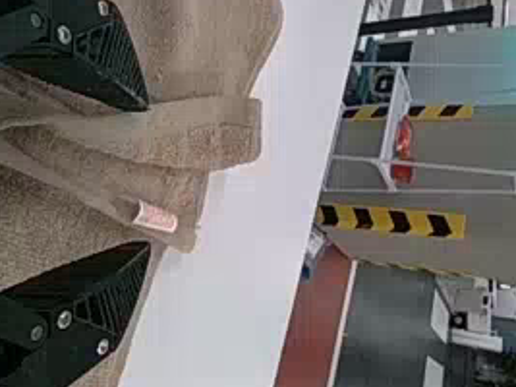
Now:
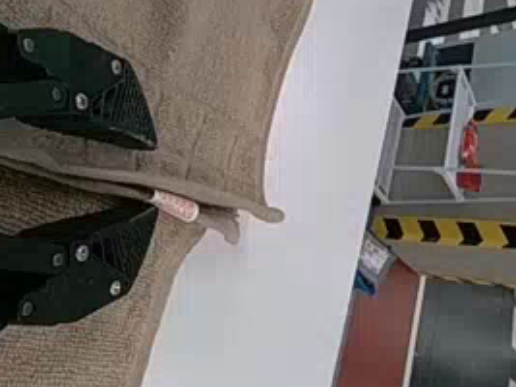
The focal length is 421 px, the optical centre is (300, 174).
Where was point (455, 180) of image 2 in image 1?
[389, 172]
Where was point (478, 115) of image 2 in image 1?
[412, 111]
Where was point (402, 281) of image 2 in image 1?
[336, 266]
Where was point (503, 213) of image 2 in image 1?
[430, 204]
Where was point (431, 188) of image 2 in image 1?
[367, 178]
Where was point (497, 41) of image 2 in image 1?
[432, 42]
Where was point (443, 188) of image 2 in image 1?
[378, 179]
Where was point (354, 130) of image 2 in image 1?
[308, 128]
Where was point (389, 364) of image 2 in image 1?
[319, 344]
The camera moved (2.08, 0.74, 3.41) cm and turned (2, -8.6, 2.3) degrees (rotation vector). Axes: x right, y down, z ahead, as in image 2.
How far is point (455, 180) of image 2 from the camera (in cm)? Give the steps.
Same point in image 1: (389, 172)
Lens distortion: small
Without the rotation = (389, 172) rotated by (-2, 8.6, -2.3) degrees = (458, 182)
Parallax in x = 458 − 455 = 3 px, too small to triangulate
Depth by eye ≈ 181.7 cm
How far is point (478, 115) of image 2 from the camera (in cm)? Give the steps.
Same point in image 1: (412, 111)
Lens distortion: small
Without the rotation = (412, 111) rotated by (-2, 8.6, -2.3) degrees = (480, 117)
Parallax in x = 480 − 478 = 2 px, too small to triangulate
Depth by eye ≈ 217.3 cm
